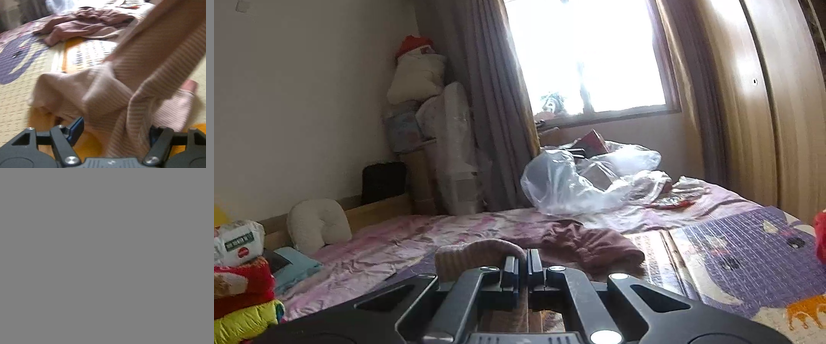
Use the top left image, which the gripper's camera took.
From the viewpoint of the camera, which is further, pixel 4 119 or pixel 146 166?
pixel 4 119

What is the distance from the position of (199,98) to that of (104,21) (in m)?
0.439

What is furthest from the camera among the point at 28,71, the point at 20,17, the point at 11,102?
the point at 20,17

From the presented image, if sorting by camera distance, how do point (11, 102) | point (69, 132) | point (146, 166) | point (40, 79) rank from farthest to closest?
point (11, 102), point (40, 79), point (69, 132), point (146, 166)

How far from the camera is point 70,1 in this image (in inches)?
39.26

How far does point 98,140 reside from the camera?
7.58 inches

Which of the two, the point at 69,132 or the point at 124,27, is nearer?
the point at 69,132

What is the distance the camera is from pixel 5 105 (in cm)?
27.0

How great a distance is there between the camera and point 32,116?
9.51 inches

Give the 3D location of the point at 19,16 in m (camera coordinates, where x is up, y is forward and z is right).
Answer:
(0.768, 1.212, -0.973)

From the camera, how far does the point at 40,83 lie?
0.221m

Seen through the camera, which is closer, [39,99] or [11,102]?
[39,99]

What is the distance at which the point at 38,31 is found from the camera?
2.001 ft

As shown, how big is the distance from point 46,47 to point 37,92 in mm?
314

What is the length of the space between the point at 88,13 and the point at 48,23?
18.8cm

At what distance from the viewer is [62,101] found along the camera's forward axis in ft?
0.738

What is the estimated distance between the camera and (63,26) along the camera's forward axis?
481 millimetres

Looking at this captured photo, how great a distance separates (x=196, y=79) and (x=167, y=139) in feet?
0.833

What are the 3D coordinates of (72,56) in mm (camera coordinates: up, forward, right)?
(83, 398, -92)

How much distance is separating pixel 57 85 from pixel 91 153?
115 mm

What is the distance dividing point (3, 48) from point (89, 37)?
51.4cm

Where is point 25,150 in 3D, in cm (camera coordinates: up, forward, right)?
(-3.7, 6.2, -4.5)

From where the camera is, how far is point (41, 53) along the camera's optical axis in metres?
0.441
